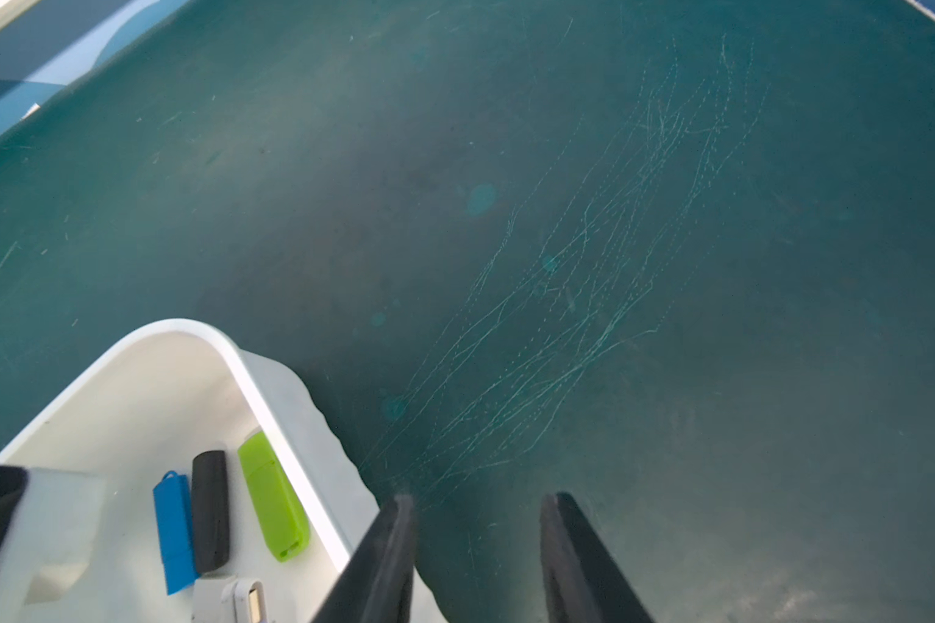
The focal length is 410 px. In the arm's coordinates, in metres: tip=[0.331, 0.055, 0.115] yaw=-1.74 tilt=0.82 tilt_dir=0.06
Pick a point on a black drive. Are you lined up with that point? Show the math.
Black drive: at (210, 519)
Spot straight below the gripper: (523, 489)
Error right in the image: about -0.165 m
Error up in the image: about -0.016 m
Image right, in the arm's axes = (cos(yaw), sin(yaw)) = (cos(-1.74), sin(-1.74)) = (-0.168, -0.986)
Image up, in the arm's axes = (-sin(yaw), cos(yaw)) = (0.986, -0.168)
Move = error right * image right + error up * image up = -0.165 * (-0.168, -0.986) + (-0.016) * (0.986, -0.168) = (0.012, 0.165) m
New position = tip + move = (0.331, 0.055) + (0.012, 0.165) = (0.343, 0.220) m
Length of the move = sqrt(0.012^2 + 0.165^2) = 0.165 m
Lined up (within 0.02 m)? 0.165 >= 0.02, so no
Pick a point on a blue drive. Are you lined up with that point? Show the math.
Blue drive: at (175, 536)
Spot straight below the gripper: (523, 489)
Error right in the image: about -0.186 m
Error up in the image: about -0.025 m
Image right, in the arm's axes = (cos(yaw), sin(yaw)) = (cos(-1.74), sin(-1.74)) = (-0.168, -0.986)
Image up, in the arm's axes = (-sin(yaw), cos(yaw)) = (0.986, -0.168)
Move = error right * image right + error up * image up = -0.186 * (-0.168, -0.986) + (-0.025) * (0.986, -0.168) = (0.007, 0.188) m
New position = tip + move = (0.331, 0.055) + (0.007, 0.188) = (0.338, 0.243) m
Length of the move = sqrt(0.007^2 + 0.188^2) = 0.188 m
Lined up (within 0.02 m)? 0.188 >= 0.02, so no
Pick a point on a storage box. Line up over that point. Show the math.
Storage box: at (180, 328)
Spot straight below the gripper: (523, 489)
Error right in the image: about -0.147 m
Error up in the image: about 0.065 m
Image right, in the arm's axes = (cos(yaw), sin(yaw)) = (cos(-1.74), sin(-1.74)) = (-0.168, -0.986)
Image up, in the arm's axes = (-sin(yaw), cos(yaw)) = (0.986, -0.168)
Move = error right * image right + error up * image up = -0.147 * (-0.168, -0.986) + 0.065 * (0.986, -0.168) = (0.089, 0.134) m
New position = tip + move = (0.331, 0.055) + (0.089, 0.134) = (0.420, 0.189) m
Length of the move = sqrt(0.089^2 + 0.134^2) = 0.161 m
Lined up before moving (within 0.02 m)? 0.161 >= 0.02, so no
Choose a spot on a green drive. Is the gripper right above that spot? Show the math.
Green drive: at (273, 498)
Spot straight below the gripper: (523, 489)
Error right in the image: about -0.128 m
Error up in the image: about -0.006 m
Image right, in the arm's axes = (cos(yaw), sin(yaw)) = (cos(-1.74), sin(-1.74)) = (-0.168, -0.986)
Image up, in the arm's axes = (-sin(yaw), cos(yaw)) = (0.986, -0.168)
Move = error right * image right + error up * image up = -0.128 * (-0.168, -0.986) + (-0.006) * (0.986, -0.168) = (0.016, 0.127) m
New position = tip + move = (0.331, 0.055) + (0.016, 0.127) = (0.347, 0.182) m
Length of the move = sqrt(0.016^2 + 0.127^2) = 0.128 m
Lined up (within 0.02 m)? 0.128 >= 0.02, so no
